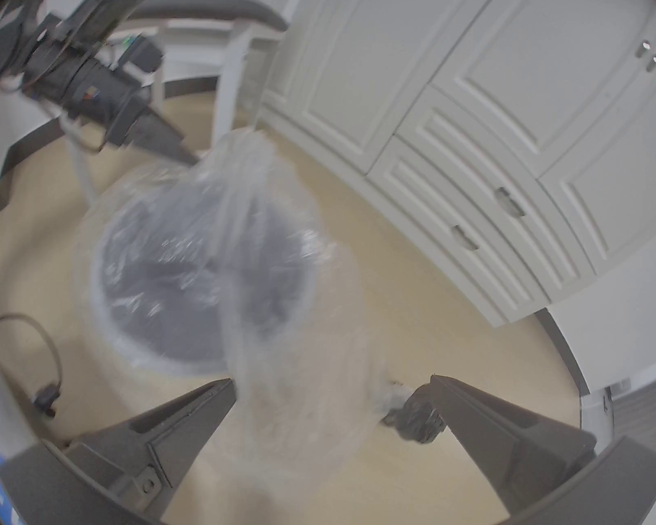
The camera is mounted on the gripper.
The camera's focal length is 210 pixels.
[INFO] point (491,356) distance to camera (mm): 615
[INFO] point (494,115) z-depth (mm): 395
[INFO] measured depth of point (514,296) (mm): 589
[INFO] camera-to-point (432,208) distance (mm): 647
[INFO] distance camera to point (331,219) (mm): 651
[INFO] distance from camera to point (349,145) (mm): 700
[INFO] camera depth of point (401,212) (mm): 731
